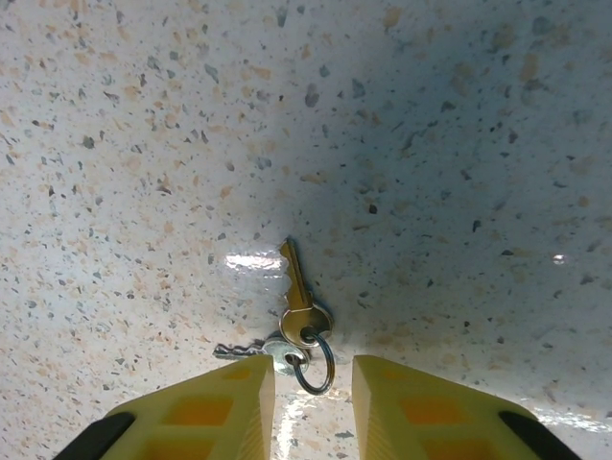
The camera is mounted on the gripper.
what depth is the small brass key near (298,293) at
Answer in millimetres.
96 mm.
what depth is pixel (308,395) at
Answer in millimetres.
110 mm.
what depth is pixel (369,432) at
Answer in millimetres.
70 mm.
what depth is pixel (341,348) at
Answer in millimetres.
100 mm.
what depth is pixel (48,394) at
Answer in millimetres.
149 mm.
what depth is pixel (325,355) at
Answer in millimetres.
98 mm.
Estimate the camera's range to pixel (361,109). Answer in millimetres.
78 mm.
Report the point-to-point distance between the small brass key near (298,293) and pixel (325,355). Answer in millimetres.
19 mm.
